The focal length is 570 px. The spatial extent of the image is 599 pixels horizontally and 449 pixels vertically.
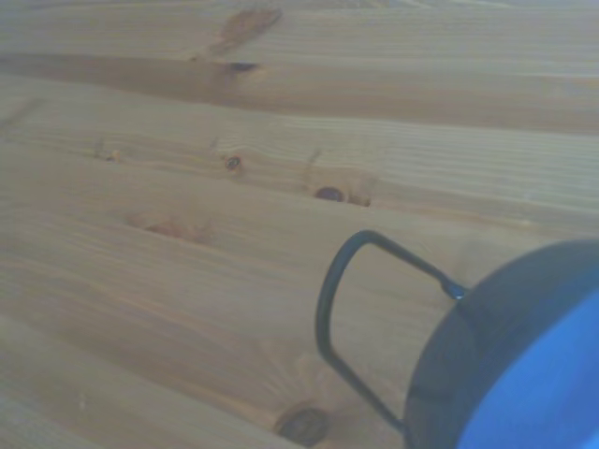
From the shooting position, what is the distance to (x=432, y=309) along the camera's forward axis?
296mm

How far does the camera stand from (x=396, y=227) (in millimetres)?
322

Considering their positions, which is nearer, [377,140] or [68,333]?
[377,140]

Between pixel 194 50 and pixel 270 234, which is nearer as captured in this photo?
pixel 270 234

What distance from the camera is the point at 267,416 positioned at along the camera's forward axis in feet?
1.02

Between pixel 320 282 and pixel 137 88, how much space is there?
9.60 inches

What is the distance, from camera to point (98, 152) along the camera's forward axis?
455 millimetres

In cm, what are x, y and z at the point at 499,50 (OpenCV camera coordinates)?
(11.7, -10.3, 33.7)

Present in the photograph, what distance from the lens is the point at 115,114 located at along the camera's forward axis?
1.524 feet

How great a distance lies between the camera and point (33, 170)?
0.48 m

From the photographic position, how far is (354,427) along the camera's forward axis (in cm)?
29.0

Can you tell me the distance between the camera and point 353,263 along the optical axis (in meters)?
0.32

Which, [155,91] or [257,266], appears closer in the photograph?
[257,266]

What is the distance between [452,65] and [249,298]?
0.607ft

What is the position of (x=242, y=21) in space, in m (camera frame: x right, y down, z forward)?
(-0.042, -0.158, 0.442)

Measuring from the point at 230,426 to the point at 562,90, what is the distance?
0.838 ft

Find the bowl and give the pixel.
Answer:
(524, 365)

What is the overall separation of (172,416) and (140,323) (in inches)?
2.63
